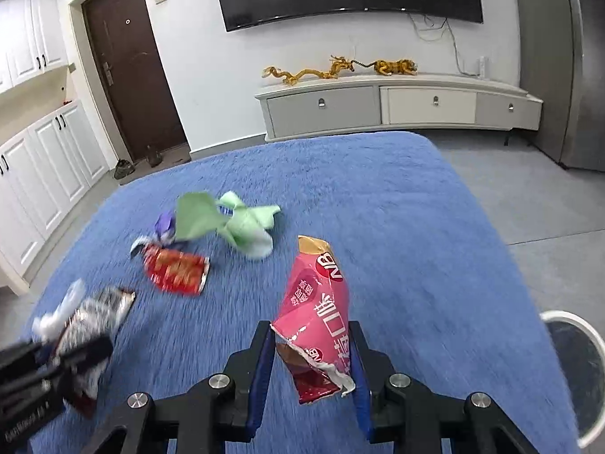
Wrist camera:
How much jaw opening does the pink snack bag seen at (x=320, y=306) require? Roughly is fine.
about 0.03m
